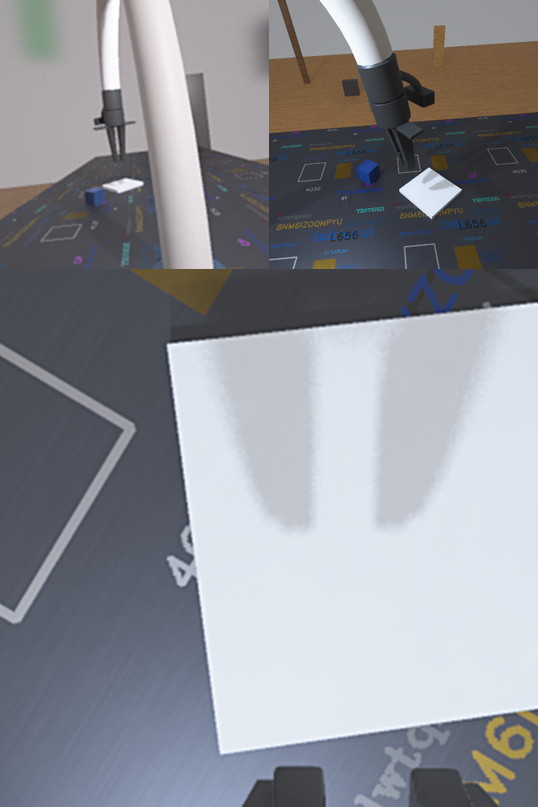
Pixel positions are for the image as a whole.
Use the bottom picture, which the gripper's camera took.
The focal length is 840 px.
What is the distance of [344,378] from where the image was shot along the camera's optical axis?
0.20 meters

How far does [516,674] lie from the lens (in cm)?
20.2

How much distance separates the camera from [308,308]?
20.8cm

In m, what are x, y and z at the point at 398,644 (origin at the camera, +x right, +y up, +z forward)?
(0.031, -0.026, 0.201)

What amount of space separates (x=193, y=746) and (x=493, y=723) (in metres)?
0.08

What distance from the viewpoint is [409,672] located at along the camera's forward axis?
201 mm

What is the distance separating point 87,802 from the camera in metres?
0.21

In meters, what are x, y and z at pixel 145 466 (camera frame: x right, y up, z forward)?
(-0.030, 0.017, 0.207)

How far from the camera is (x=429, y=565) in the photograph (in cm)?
20.1

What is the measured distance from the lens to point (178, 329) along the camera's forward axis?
0.679ft

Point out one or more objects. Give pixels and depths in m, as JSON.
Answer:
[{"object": "tile", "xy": [392, 523], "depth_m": 0.201}]

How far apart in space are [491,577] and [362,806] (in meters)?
0.07

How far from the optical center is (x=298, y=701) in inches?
7.89

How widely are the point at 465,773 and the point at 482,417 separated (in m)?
0.09
